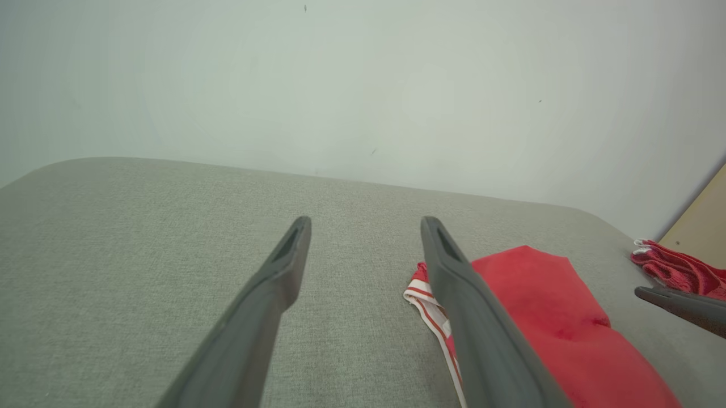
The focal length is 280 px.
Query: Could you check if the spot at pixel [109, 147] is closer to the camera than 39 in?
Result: yep
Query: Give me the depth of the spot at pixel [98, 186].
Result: 12.4 in
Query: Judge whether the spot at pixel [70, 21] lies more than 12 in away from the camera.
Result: yep
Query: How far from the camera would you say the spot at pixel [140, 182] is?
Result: 13.2 in
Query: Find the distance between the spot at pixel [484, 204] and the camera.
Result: 19.3 in
